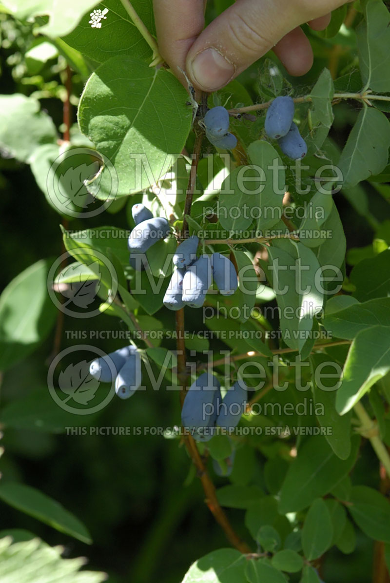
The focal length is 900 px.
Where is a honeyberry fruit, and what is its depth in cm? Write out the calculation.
Pixel: (200, 407)
Edges: (196, 439), (205, 372)
Size in pixels = √((205 − 196)² + (439 − 372)²) = 68 px
True size ≈ 2.3 cm
Depth = focal length × true size / size in pixels = 900 × 2.3 / 68 = 30.4 cm
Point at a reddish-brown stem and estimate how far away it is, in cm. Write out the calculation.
Pixel: (182, 380)
Edges: (203, 94), (241, 552)
Size in pixels = √((241 − 203)² + (552 − 94)²) = 460 px
True size ≈ 17.4 cm
Depth = focal length × true size / size in pixels = 900 × 17.4 / 460 = 34.0 cm
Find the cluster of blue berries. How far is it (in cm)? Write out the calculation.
Pixel: (197, 276)
Edges: (164, 297), (229, 259)
Size in pixels = √((229 − 164)² + (297 − 259)²) = 75 px
True size ≈ 2.4 cm
Depth = focal length × true size / size in pixels = 900 × 2.4 / 75 = 28.8 cm
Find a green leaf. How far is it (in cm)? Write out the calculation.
Pixel: (134, 122)
Edges: (128, 56), (140, 189)
Size in pixels = √((140 − 128)² + (189 − 56)²) = 134 px
True size ≈ 4.2 cm
Depth = focal length × true size / size in pixels = 900 × 4.2 / 134 = 28.2 cm
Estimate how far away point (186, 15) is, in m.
0.295
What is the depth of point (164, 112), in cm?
28.6
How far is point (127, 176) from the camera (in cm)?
27.5
